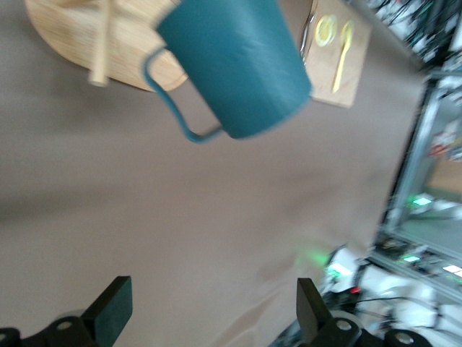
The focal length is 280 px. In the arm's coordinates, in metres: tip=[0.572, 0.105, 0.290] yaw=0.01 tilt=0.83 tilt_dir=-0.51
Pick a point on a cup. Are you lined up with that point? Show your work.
Cup: at (235, 65)
Spot straight below the gripper: (67, 154)
Offset right in the picture ≈ 0.055 m
Offset up in the picture ≈ 0.113 m
Picture right, in the arm's axes = (cos(yaw), sin(yaw)) = (cos(0.01), sin(0.01)) = (1.000, 0.010)
Picture up, in the arm's axes = (-sin(yaw), cos(yaw)) = (-0.010, 1.000)
Move = offset right * picture right + offset up * picture up = 0.055 * (1.000, 0.010) + 0.113 * (-0.010, 1.000) = (0.054, 0.114) m
Goal = tip + move = (0.572, 0.105) + (0.054, 0.114) = (0.626, 0.219) m
Distance to move = sqrt(0.054^2 + 0.114^2) = 0.126 m
Lined up (within 0.02 m)? 0.126 >= 0.02, so no
